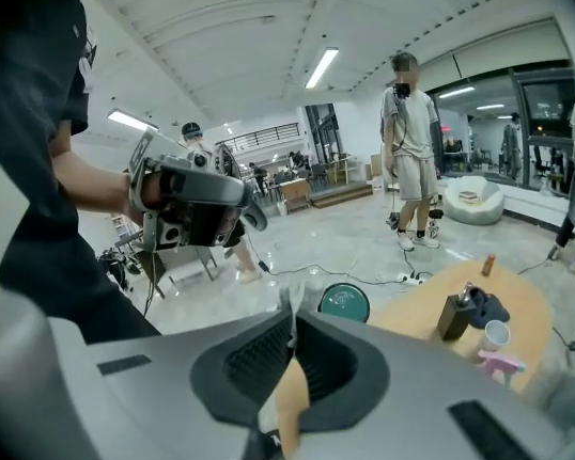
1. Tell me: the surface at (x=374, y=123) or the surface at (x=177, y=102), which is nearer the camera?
surface at (x=177, y=102)
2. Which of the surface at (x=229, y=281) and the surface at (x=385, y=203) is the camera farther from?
surface at (x=385, y=203)
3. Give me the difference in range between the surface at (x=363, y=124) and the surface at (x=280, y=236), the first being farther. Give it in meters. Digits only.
0.78
